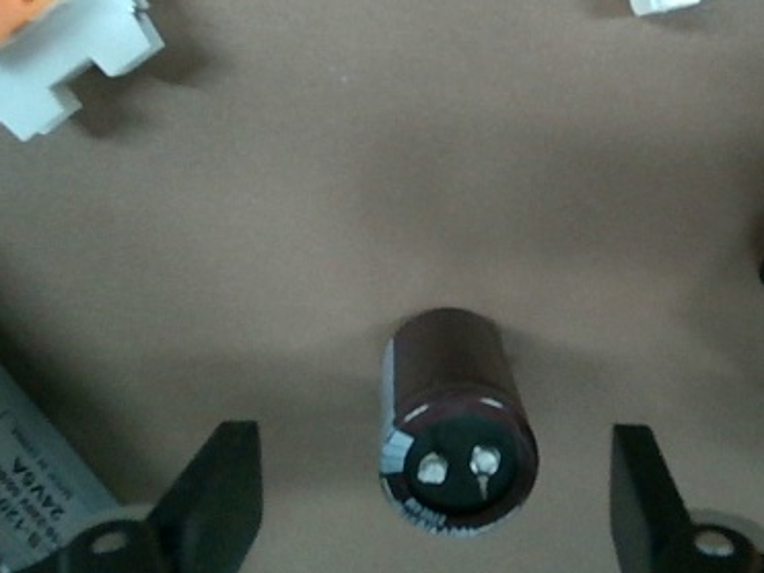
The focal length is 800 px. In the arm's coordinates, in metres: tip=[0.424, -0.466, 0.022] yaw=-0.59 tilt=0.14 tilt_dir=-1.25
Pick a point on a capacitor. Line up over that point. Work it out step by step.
Capacitor: pixel (460, 429)
Spot straight below the gripper: (434, 486)
Error right in the picture: about 0.005 m
Error up in the picture: about 0.019 m
Picture right, in the arm's axes = (cos(yaw), sin(yaw)) = (cos(-0.59), sin(-0.59)) = (0.831, -0.556)
Picture up, in the arm's axes = (-sin(yaw), cos(yaw)) = (0.556, 0.831)
Move = error right * picture right + error up * picture up = 0.005 * (0.831, -0.556) + 0.019 * (0.556, 0.831) = (0.015, 0.013) m
Target = tip + move = (0.424, -0.466) + (0.015, 0.013) = (0.439, -0.453) m
Length of the move = sqrt(0.015^2 + 0.013^2) = 0.01985 m
Lined up to begin with (within 0.02 m)? 0.01985 < 0.02, so yes
